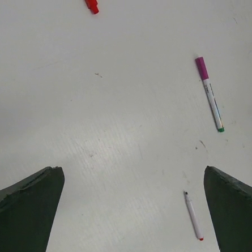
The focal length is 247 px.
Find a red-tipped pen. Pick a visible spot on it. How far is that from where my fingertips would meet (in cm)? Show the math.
Where the fingertips would meet: pixel (131, 168), depth ~ 14.9 cm
Red-tipped pen: pixel (193, 208), depth ~ 40.9 cm
Ahead = object depth - fingertip depth = 40.9 - 14.9 = 26.0 cm
Right of the fingertips ~ 10.0 cm
Down from the fingertips ~ 9.8 cm
Straight-line distance = sqrt(ahead**2 + right**2 + down**2) = sqrt(26.0**2 + 10.0**2 + 9.8**2) = 29.5 cm
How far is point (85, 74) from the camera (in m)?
0.354
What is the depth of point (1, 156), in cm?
30.5
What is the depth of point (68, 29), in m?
0.348
